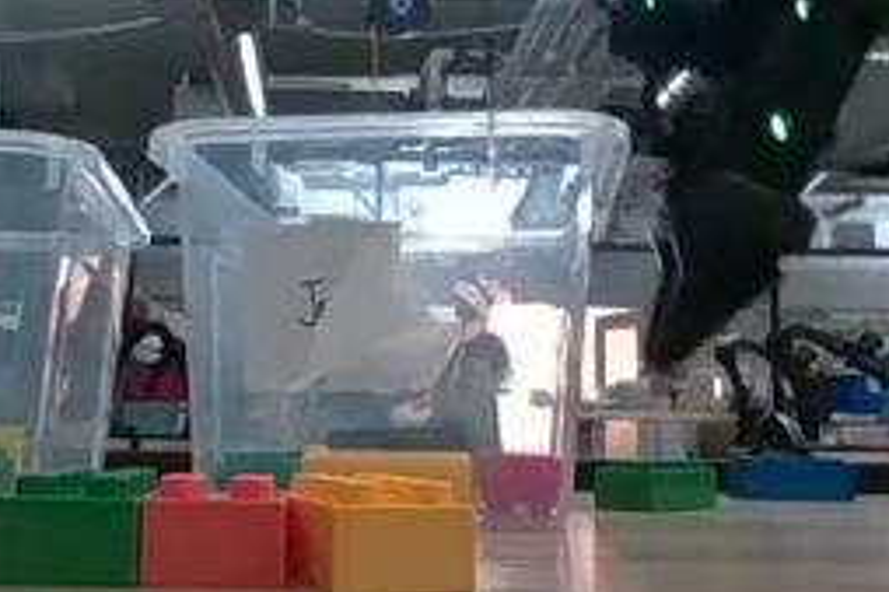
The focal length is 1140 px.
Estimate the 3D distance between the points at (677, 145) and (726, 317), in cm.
9.0
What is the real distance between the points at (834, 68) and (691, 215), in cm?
12.7
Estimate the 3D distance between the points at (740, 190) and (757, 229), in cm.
1.9
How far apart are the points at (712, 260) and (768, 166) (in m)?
0.06
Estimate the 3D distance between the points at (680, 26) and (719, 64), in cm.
3.7
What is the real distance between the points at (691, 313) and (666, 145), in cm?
8.7
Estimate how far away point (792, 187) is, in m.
0.58
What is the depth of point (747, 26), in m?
0.61
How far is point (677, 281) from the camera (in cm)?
56.3
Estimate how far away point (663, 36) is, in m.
0.62
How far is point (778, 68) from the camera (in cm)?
56.8
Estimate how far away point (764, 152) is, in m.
0.57
